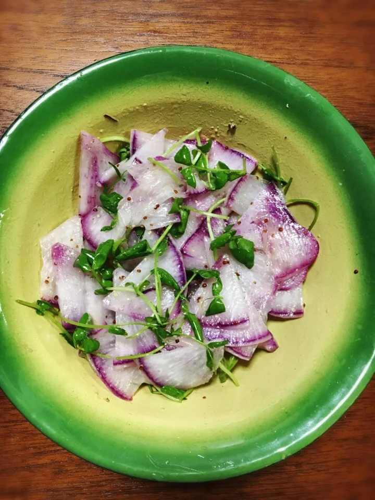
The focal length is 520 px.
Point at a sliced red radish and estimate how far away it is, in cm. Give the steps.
Pixel: (235, 312)
Edge pixels: (214, 265), (248, 344)
Size in pixels = sqrt((248 - 214)**2 + (344 - 265)**2) = 86 px
Actual size ~ 4.1 cm
Distance from the camera = focal length * actual size / size in pixels = 520 * 4.1 / 86 = 24.8 cm
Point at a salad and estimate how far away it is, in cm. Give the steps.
Pixel: (173, 262)
Edge pixels: (69, 343), (279, 176)
Size in pixels = sqrt((279 - 69)**2 + (343 - 176)**2) = 268 px
Actual size ~ 13.2 cm
Distance from the camera = focal length * actual size / size in pixels = 520 * 13.2 / 268 = 25.6 cm
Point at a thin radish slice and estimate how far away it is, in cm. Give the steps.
Pixel: (284, 233)
Edge pixels: (263, 190), (300, 269)
Size in pixels = sqrt((300 - 263)**2 + (269 - 190)**2) = 87 px
Actual size ~ 4.3 cm
Distance from the camera = focal length * actual size / size in pixels = 520 * 4.3 / 87 = 25.7 cm
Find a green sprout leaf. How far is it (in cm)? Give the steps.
Pixel: (135, 251)
Edge pixels: (116, 258), (149, 246)
Size in pixels = sqrt((149 - 116)**2 + (258 - 246)**2) = 35 px
Actual size ~ 1.7 cm
Distance from the camera = focal length * actual size / size in pixels = 520 * 1.7 / 35 = 25.3 cm
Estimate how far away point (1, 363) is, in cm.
23.0
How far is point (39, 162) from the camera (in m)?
0.248
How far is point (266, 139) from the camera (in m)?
0.261
